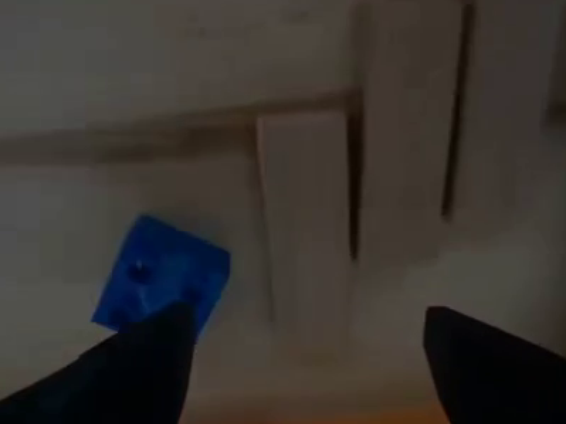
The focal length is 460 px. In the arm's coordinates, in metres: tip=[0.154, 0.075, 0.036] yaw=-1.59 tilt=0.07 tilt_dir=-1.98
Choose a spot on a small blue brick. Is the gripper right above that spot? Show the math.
Small blue brick: at (161, 271)
Spot straight below the gripper: (295, 245)
Error right in the image ≈ -0.041 m
Error up in the image ≈ -0.001 m
Image right, in the arm's axes = (cos(yaw), sin(yaw)) = (cos(-1.59), sin(-1.59)) = (-0.019, -1.000)
Image up, in the arm's axes = (-sin(yaw), cos(yaw)) = (1.000, -0.019)
Move = error right × image right + error up × image up = -0.041 × (-0.019, -1.000) + (-0.001) × (1.000, -0.019) = (0.000, 0.041) m
Target = tip + move = (0.154, 0.075) + (0.000, 0.041) = (0.154, 0.116) m
Distance to move = √(0.000² + 0.041²) = 0.041 m
Lined up (within 0.02 m)? 0.041 ≥ 0.02, so no
